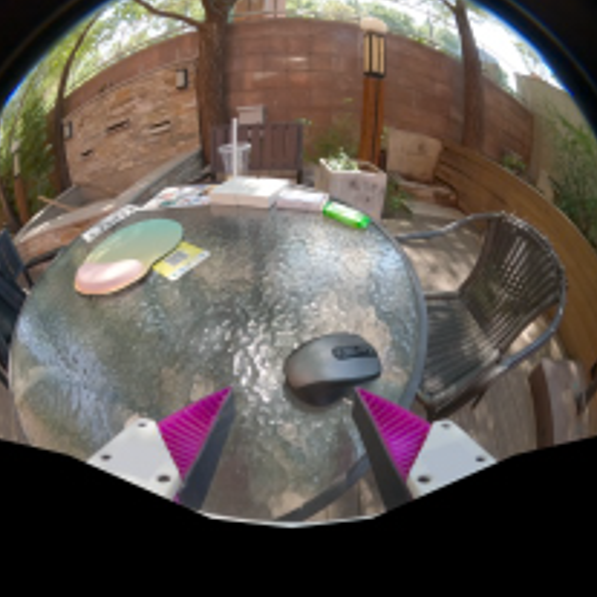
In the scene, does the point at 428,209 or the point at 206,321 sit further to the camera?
the point at 428,209

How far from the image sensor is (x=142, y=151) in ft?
8.273

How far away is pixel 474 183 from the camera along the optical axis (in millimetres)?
2216

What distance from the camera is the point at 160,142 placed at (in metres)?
2.503

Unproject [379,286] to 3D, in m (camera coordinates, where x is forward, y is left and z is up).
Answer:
(0.338, -0.112, 0.016)

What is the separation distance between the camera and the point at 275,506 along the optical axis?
0.145 m

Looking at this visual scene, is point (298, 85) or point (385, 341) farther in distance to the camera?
point (298, 85)

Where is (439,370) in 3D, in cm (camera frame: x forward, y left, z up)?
(62.5, -40.9, -20.7)

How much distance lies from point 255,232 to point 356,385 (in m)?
0.322

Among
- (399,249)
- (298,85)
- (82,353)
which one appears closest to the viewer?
(82,353)

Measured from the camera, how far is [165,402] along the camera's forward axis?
20.5 cm

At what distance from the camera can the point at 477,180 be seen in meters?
2.150

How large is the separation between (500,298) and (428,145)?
10.296 feet

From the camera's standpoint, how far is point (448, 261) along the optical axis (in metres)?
1.755

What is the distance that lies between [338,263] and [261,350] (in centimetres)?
18.5

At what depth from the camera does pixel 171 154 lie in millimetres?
2650

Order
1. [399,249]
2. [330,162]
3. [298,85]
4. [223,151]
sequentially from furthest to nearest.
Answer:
[298,85] → [330,162] → [223,151] → [399,249]

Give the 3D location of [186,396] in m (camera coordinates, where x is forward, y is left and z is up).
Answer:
(0.213, 0.108, -0.094)

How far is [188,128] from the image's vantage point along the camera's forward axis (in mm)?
2449

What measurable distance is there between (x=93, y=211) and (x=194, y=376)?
1.979 meters

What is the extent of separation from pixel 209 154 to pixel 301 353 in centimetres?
330.4

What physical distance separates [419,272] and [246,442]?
1712 mm
